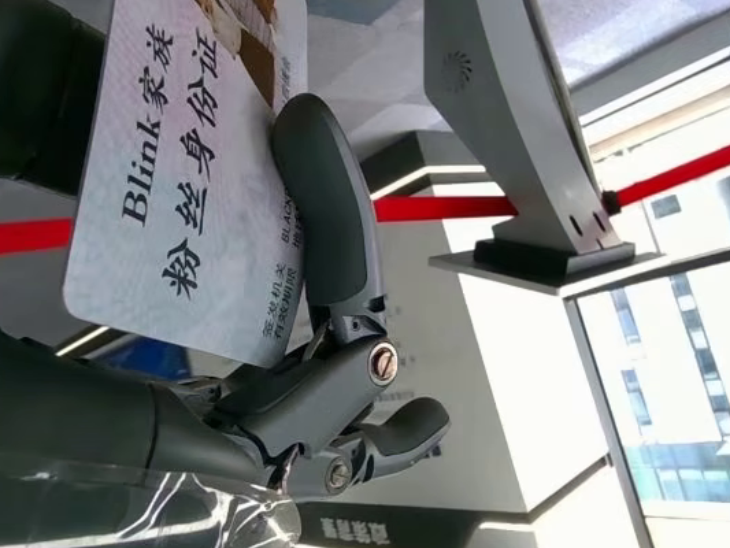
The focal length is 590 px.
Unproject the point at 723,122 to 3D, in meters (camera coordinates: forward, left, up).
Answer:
(3.346, -2.004, 0.848)

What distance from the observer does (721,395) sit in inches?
132.98

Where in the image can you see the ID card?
[178,163]

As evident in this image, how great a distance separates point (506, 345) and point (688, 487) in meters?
1.423

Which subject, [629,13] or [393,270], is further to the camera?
[393,270]

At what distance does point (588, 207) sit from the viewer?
50.77 inches

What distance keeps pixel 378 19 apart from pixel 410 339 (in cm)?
194.9

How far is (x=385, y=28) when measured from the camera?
209.1 cm

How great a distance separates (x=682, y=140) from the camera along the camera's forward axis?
351.1 cm

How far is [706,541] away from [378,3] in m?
3.475

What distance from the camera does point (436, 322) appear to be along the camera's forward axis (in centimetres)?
333.4

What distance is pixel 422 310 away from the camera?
3404mm

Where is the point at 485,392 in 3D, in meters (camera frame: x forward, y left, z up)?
(3.147, -0.632, -0.625)

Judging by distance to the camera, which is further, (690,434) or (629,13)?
(690,434)

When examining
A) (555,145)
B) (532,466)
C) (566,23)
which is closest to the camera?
(555,145)

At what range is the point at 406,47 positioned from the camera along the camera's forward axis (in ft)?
7.479

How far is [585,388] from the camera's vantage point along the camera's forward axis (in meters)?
3.783

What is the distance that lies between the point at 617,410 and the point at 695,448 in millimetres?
473
